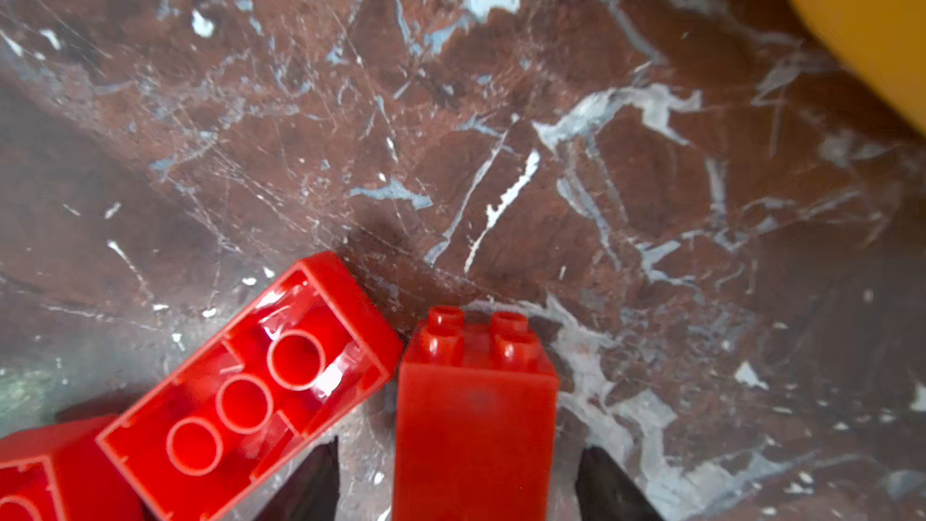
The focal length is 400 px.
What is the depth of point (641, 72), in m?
0.102
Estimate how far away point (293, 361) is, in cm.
9.2
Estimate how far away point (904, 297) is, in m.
0.104
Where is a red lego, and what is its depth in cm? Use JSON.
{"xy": [477, 385], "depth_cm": 7.9}
